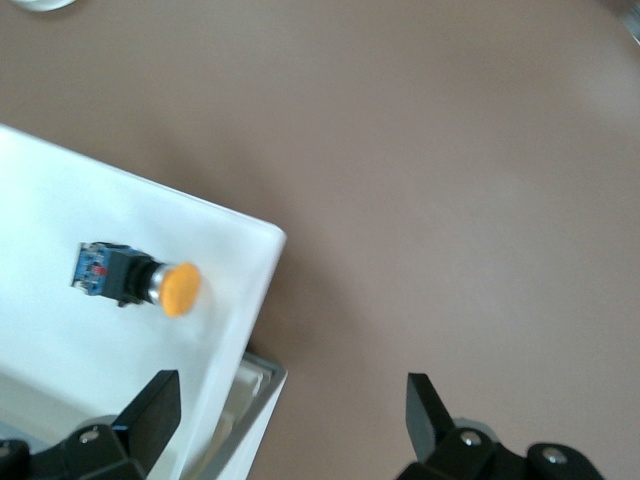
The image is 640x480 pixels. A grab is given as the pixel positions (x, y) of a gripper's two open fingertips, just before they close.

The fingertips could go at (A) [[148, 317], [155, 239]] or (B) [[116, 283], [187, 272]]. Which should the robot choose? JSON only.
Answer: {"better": "A", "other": "too_narrow"}

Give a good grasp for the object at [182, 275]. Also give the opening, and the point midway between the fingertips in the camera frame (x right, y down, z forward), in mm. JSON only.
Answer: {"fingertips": [[137, 321], [154, 239]], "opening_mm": 63, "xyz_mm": [-132, 29, 288]}

